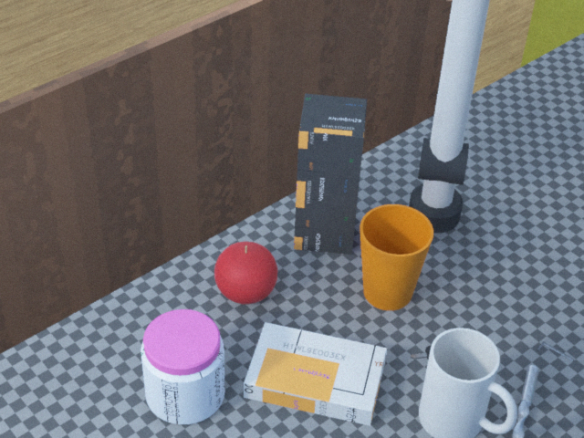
the mug seen at [458, 398] camera depth (m): 1.111
the jar seen at [183, 367] width estimate (m): 0.086
width of the cup seen at [390, 270] in scene (m): 0.074
distance from camera to the box seen at [328, 172] (m): 1.270
